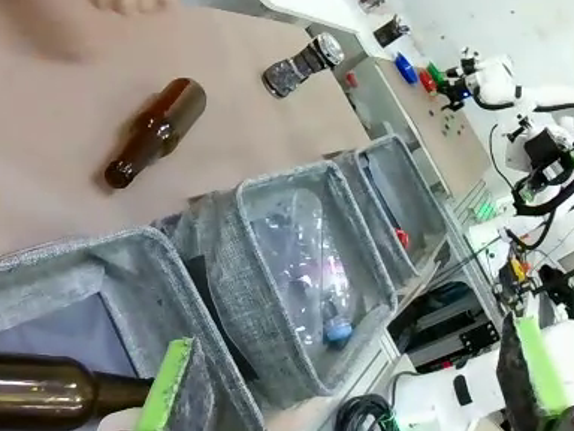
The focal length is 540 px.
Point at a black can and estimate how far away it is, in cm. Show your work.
Position in the image: (323, 53)
Opposite edges: (267, 88), (339, 42)
Size in the image = sqrt((339 - 267)**2 + (88 - 42)**2) = 85 px
Physical size ~ 14.1 cm
Depth = focal length * physical size / size in the image = 540 * 14.1 / 85 = 89.6 cm
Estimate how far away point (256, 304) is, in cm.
47.6
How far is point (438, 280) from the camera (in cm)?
194.7
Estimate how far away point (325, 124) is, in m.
1.000
